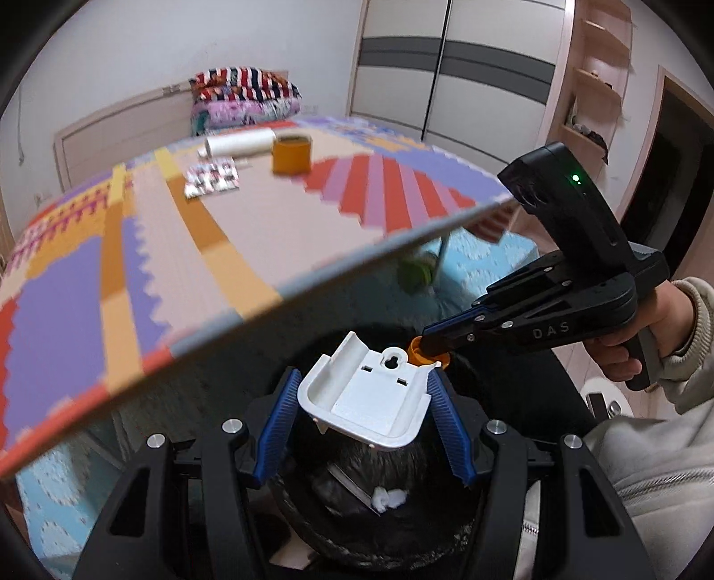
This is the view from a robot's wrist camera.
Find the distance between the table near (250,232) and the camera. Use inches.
7.7 in.
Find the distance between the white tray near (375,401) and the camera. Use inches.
5.2 in.
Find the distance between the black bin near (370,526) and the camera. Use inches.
9.5 in.
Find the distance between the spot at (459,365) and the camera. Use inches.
11.1 in.
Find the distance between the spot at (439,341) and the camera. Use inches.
7.0 in.
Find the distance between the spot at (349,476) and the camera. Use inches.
12.5 in.
